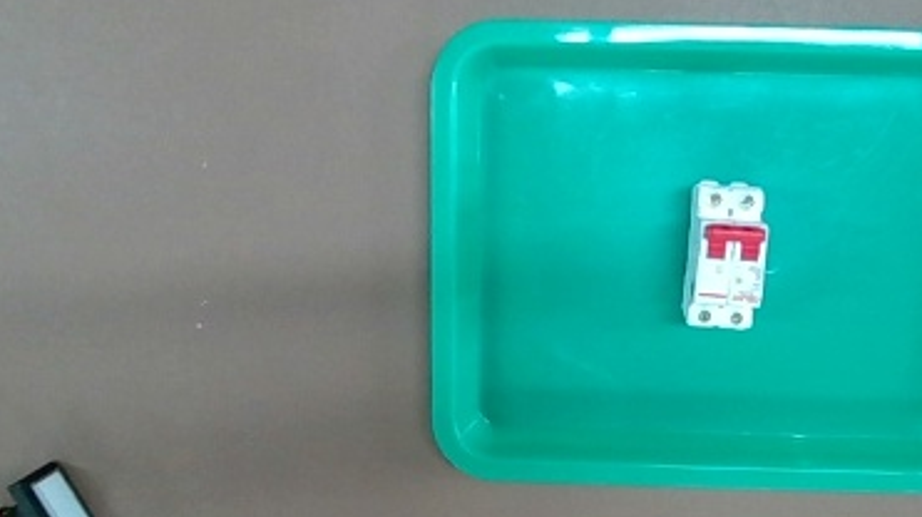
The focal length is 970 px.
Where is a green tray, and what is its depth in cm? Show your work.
Position in the image: (473, 391)
Opposite edges: (723, 489), (735, 29)
Size in the image = sqrt((735 - 723)**2 + (489 - 29)**2) = 460 px
Real size ~ 26.1 cm
Depth = focal length * real size / size in the image = 970 * 26.1 / 460 = 55.0 cm
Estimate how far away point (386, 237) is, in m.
0.570
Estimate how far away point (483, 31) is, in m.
0.524
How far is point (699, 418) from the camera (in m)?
0.583
